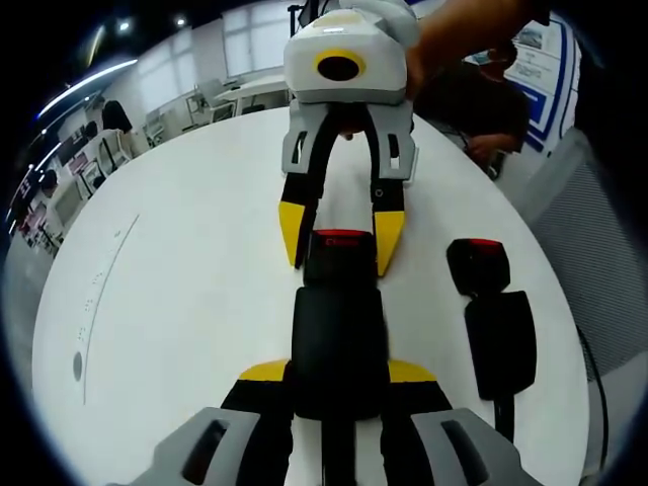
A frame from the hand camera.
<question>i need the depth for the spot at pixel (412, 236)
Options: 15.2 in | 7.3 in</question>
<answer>7.3 in</answer>
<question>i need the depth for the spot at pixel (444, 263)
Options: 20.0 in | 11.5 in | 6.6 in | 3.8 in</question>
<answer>6.6 in</answer>
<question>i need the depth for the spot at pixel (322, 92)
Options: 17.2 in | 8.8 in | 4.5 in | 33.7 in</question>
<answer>4.5 in</answer>
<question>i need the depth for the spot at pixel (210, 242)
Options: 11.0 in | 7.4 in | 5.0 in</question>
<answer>7.4 in</answer>
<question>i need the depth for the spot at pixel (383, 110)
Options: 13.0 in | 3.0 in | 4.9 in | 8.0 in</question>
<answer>4.9 in</answer>
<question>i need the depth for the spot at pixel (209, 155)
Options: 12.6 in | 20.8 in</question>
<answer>12.6 in</answer>
